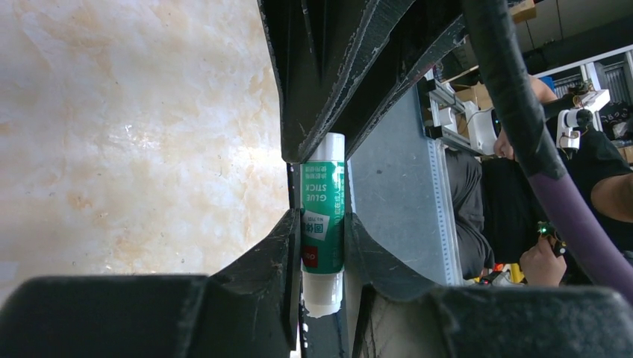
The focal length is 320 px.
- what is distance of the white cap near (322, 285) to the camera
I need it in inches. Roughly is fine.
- About 5 inches.
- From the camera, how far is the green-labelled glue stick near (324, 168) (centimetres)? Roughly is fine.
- It's 14 centimetres away.
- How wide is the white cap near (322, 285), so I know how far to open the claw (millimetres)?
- Looks like 17 millimetres.
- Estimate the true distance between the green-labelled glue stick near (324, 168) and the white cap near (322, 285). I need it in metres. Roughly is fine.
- roughly 0.05 metres
